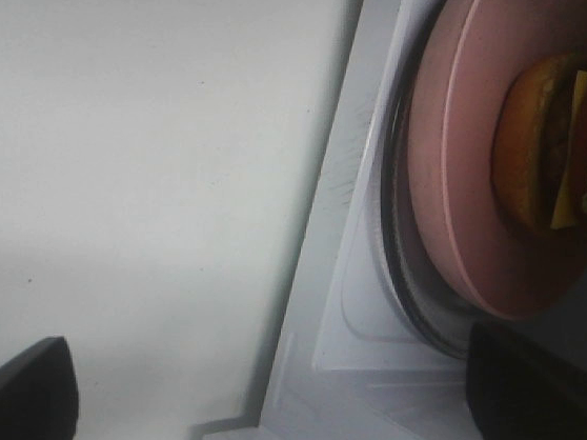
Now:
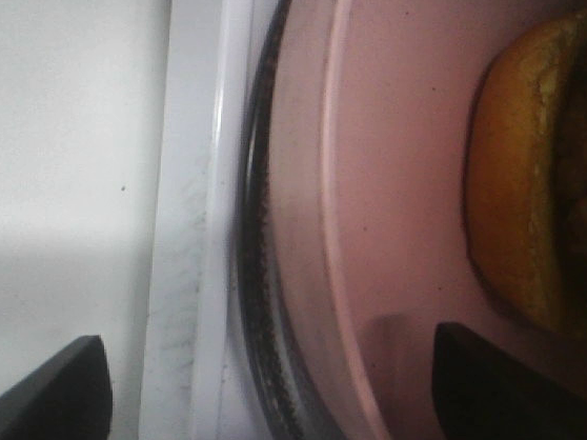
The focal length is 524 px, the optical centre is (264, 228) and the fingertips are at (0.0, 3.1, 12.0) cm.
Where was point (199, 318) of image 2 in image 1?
[360, 169]
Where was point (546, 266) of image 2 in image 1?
[532, 183]
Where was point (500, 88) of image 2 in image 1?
[522, 86]
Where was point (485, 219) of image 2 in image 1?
[503, 154]
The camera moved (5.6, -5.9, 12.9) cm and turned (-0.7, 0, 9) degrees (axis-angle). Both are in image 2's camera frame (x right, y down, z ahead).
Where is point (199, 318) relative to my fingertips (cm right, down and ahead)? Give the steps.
Match in image 1: (360, 169)
Lens distortion: small
With the camera's turn undone = (360, 169) rotated by (0.7, 0, -9) degrees = (349, 148)
Parallax in y = 148 − 318 = -170 px
Pixels from centre = 148 − 228 = -80 px
Depth = (focal length × move down − pixels from centre × move ahead) ÷ parallax = (524 × (-5.9) − (-80) × 12.9) ÷ (-170) = (-3091.6 − (-1032)) ÷ (-170) = -2059.6 ÷ (-170) = 12.1 cm
Right of the camera = (x − centre x) × depth ÷ focal length = (199 − 264) × 12.1 ÷ 524 = -1.5 cm
Down from the camera = (y − centre y) × depth ÷ focal length = (318 − 228) × 12.1 ÷ 524 = 2.1 cm
Offset = (right, down, depth) − fingertips = (-1.5, 2.1, 12.1) − (0.0, 3.1, 12.0) = (-1.5, -1.0, 0.1) cm
Between the fingers? yes
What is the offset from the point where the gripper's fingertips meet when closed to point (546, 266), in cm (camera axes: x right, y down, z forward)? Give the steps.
Match in image 1: (532, 183)
Lens distortion: small
With the camera's turn undone = (532, 183) rotated by (0.7, 0, -9) degrees = (522, 135)
Parallax in y = 135 − 266 = -131 px
Pixels from centre = 135 − 228 = -93 px
Depth = (focal length × move down − pixels from centre × move ahead) ÷ parallax = (524 × (-5.9) − (-93) × 12.9) ÷ (-131) = (-3091.6 − (-1199.7)) ÷ (-131) = -1891.9 ÷ (-131) = 14.4 cm
Right of the camera = (x − centre x) × depth ÷ focal length = (546 − 264) × 14.4 ÷ 524 = 7.7 cm
Down from the camera = (y − centre y) × depth ÷ focal length = (266 − 228) × 14.4 ÷ 524 = 1.0 cm
Offset = (right, down, depth) − fingertips = (7.7, 1.0, 14.4) − (0.0, 3.1, 12.0) = (7.7, -2.1, 2.4) cm
Between the fingers? no
